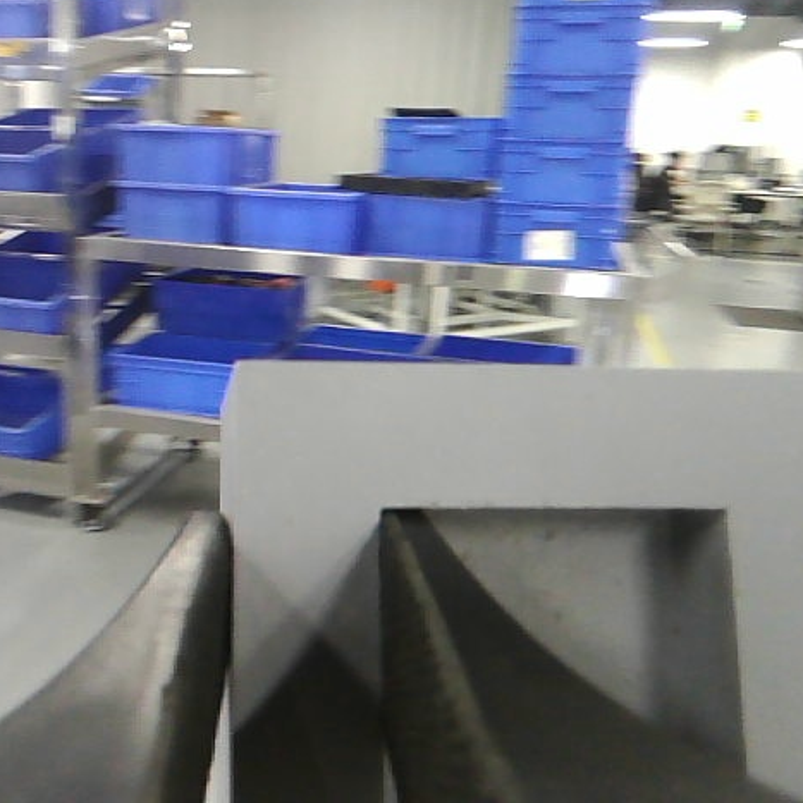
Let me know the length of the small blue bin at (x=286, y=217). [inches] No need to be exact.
14
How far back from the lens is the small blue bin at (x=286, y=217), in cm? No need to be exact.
225
